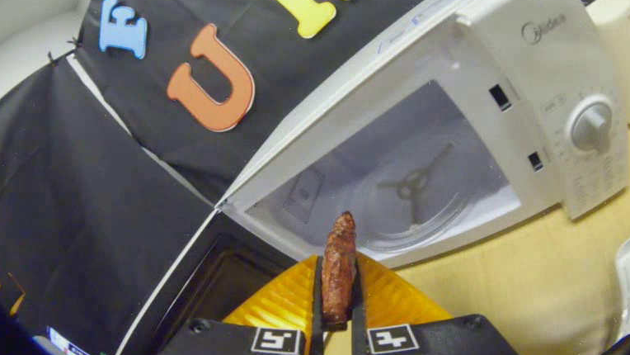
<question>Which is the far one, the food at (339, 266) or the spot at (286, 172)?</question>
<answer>The spot at (286, 172)</answer>
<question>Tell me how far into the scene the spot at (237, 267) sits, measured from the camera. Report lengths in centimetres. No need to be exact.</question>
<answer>About 27 cm</answer>
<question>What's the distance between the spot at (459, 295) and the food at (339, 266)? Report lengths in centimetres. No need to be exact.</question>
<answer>About 21 cm</answer>
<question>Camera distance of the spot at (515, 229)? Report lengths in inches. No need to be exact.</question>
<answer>About 9 in</answer>
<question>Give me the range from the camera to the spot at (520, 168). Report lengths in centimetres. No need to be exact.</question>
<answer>About 18 cm</answer>
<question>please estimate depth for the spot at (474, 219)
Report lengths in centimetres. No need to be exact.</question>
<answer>About 25 cm</answer>
